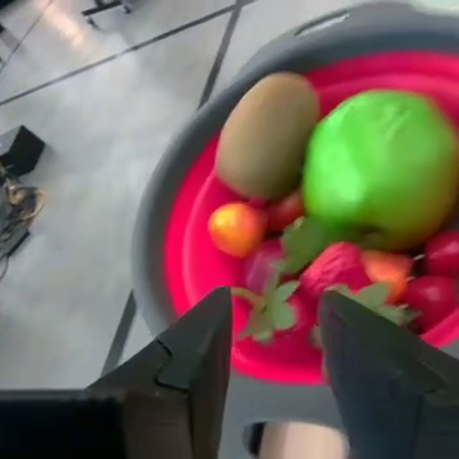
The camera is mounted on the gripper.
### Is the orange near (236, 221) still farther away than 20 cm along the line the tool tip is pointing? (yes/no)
No

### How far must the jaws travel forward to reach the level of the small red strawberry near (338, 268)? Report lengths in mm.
63 mm

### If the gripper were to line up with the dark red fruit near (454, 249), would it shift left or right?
Right

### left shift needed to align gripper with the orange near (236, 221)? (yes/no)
Yes

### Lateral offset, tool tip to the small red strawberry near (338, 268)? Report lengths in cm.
Right: 3 cm

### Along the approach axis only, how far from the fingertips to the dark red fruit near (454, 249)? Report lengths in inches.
3 in

